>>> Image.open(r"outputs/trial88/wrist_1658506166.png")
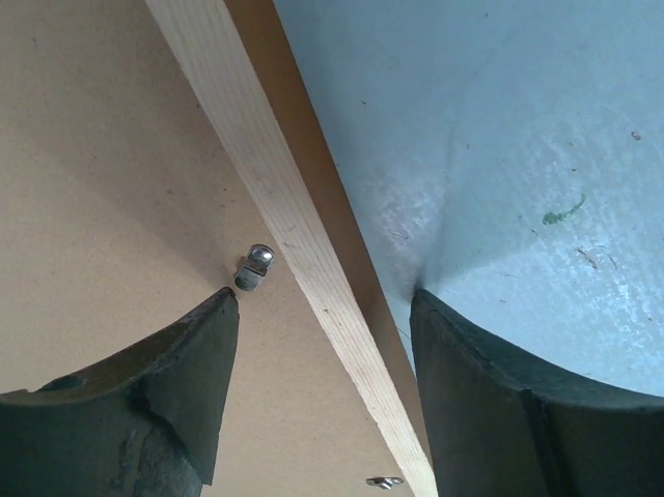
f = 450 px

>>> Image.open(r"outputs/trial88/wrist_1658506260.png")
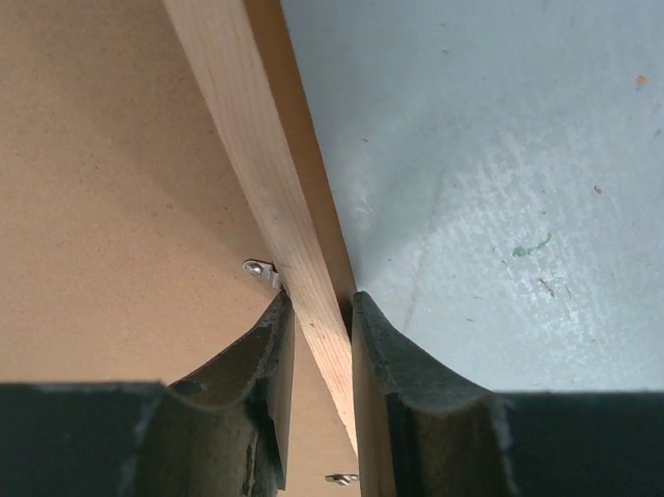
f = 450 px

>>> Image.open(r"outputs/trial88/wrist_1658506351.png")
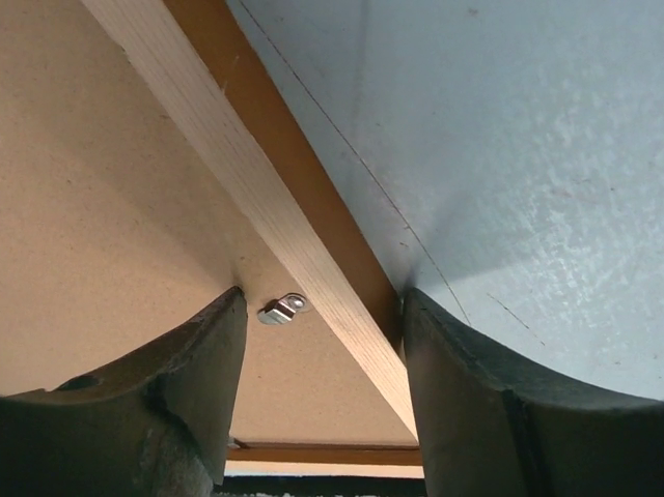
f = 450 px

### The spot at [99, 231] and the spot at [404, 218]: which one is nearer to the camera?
The spot at [404, 218].

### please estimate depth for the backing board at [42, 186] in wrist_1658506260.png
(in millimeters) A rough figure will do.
134 mm.

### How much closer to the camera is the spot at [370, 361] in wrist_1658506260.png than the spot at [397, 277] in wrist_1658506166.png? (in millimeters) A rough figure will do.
56 mm.

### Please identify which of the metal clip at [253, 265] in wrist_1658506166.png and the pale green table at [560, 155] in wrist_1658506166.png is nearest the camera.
The pale green table.

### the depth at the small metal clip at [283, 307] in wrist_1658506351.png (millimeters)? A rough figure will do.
153 mm.

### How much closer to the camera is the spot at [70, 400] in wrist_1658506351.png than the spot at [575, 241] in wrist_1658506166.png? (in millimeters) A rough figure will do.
60 mm.

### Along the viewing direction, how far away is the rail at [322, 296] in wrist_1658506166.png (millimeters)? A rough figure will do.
127 mm.

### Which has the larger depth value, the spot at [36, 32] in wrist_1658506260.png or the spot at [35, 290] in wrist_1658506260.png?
The spot at [35, 290] in wrist_1658506260.png.

